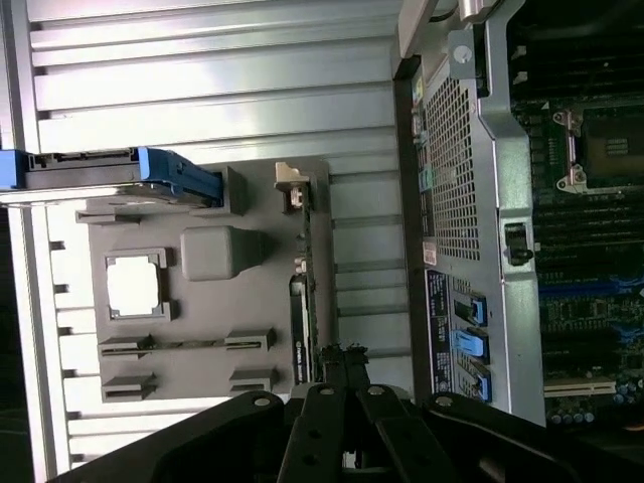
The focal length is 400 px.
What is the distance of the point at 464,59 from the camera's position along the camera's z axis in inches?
7.73

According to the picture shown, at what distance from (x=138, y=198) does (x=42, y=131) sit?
0.714 feet

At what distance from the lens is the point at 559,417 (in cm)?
33.1

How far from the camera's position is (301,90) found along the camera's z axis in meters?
0.351

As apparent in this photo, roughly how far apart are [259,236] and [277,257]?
24 mm

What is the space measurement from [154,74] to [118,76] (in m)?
0.034

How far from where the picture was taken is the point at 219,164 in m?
0.343

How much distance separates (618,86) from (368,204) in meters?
0.226

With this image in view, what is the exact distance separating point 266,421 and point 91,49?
395 millimetres

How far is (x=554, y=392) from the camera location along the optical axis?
325 mm

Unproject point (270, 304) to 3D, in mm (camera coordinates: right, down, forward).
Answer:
(-45, 52, 353)

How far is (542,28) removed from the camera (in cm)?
31.1

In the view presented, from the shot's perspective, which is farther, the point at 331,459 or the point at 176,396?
the point at 176,396

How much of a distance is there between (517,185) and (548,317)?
20.2 centimetres

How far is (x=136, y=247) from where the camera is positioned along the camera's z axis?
0.353m

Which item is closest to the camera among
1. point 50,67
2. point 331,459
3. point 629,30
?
point 331,459

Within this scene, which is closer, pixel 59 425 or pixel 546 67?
pixel 546 67

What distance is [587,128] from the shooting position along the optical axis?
0.324 m

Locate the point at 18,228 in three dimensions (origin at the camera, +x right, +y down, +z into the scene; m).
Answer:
(-0.279, -0.016, 0.362)

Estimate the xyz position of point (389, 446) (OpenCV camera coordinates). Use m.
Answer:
(0.014, 0.041, 0.081)

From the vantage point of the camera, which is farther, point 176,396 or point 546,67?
point 176,396

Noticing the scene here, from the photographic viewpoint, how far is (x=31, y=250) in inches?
14.31

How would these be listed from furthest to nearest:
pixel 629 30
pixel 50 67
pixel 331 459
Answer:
pixel 50 67 → pixel 629 30 → pixel 331 459
